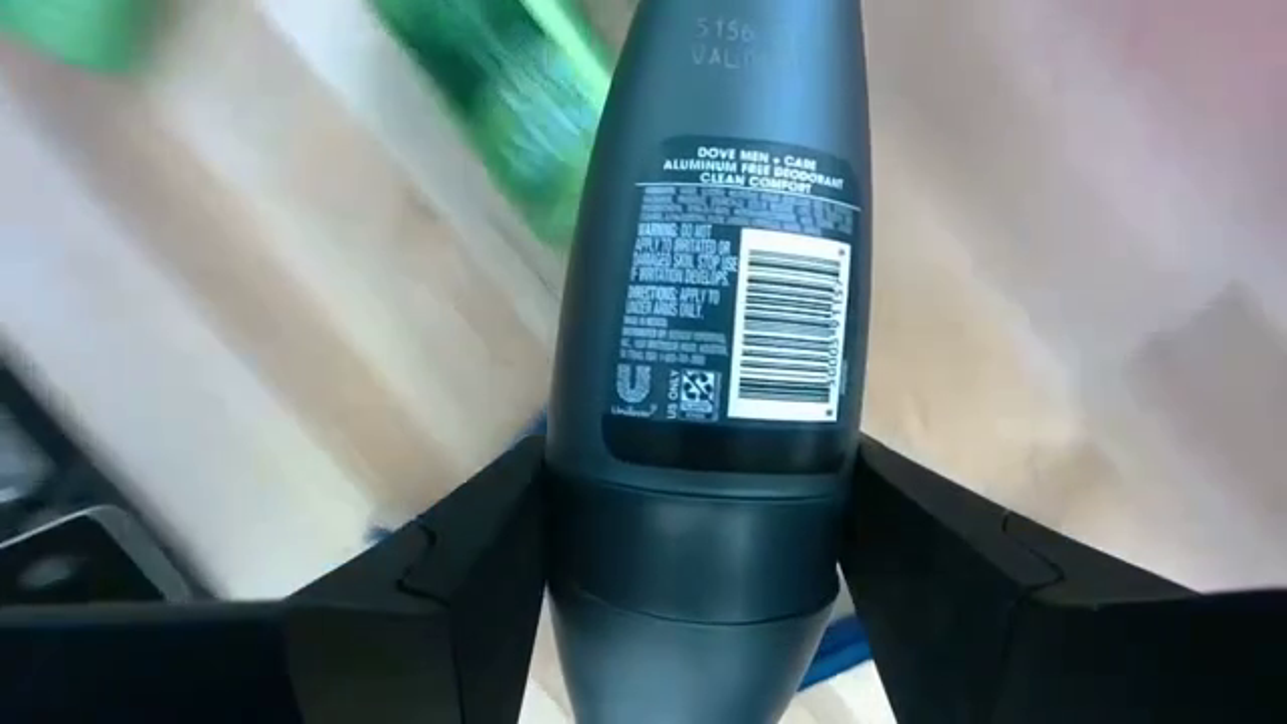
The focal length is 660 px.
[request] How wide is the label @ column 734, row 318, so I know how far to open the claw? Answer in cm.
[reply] About 2.8 cm, judging by the image.
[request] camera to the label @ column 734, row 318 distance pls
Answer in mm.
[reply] Roughly 80 mm.
